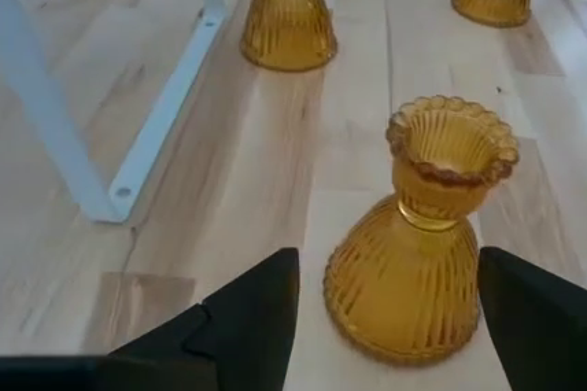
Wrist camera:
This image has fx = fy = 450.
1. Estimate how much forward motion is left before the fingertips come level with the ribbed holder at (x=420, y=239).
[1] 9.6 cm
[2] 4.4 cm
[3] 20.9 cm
2
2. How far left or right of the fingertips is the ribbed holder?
1.4 cm right
